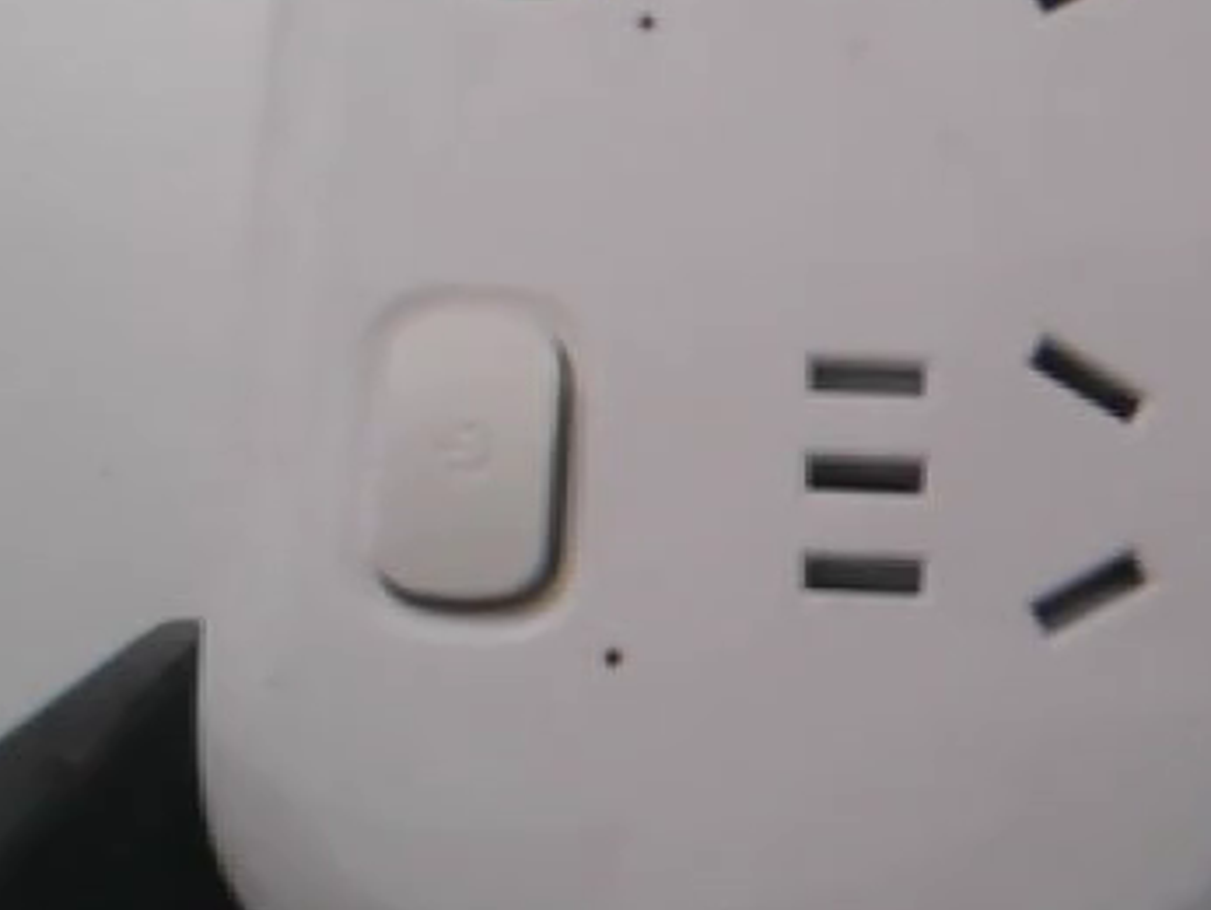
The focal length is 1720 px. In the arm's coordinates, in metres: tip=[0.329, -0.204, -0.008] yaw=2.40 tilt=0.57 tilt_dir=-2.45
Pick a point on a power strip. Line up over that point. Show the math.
Power strip: at (775, 579)
Spot straight below the gripper: (766, 805)
Offset right in the picture: about -0.001 m
Offset up in the picture: about 0.014 m
Picture right, in the arm's axes = (cos(yaw), sin(yaw)) = (cos(2.40), sin(2.40)) = (-0.737, 0.675)
Picture up, in the arm's axes = (-sin(yaw), cos(yaw)) = (-0.675, -0.737)
Move = offset right * picture right + offset up * picture up = -0.001 * (-0.737, 0.675) + 0.014 * (-0.675, -0.737) = (-0.009, -0.011) m
Target = tip + move = (0.329, -0.204) + (-0.009, -0.011) = (0.320, -0.215) m
Distance to move = sqrt((-0.009)^2 + (-0.011)^2) = 0.014 m
Lined up already (within 0.02 m)? 0.014 < 0.02, so yes
